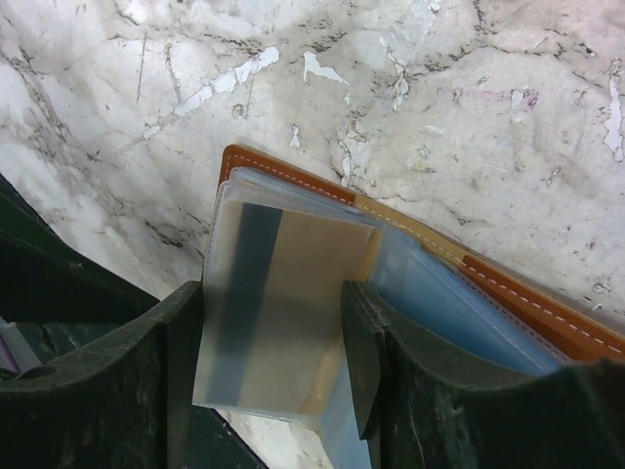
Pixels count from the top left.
> Depth ordering question: the spot at (80, 107) in front of the tan credit card at (297, 292) relative to the camera?
No.
> What is the depth value of the spot at (325, 426)?
170 mm.
> Which has the lower depth value, the spot at (172, 136) or the spot at (284, 337)?
The spot at (284, 337).
> How far from the camera would you say the spot at (145, 163) is?
210 mm.
> Which of the spot at (134, 50) and the spot at (299, 308) is the camera farther from?
The spot at (134, 50).
> How far is it from the spot at (134, 50) over to the tan credit card at (297, 292)?
143 mm.
> What distance separates the spot at (172, 136) from the spot at (325, 426)?
144 mm.
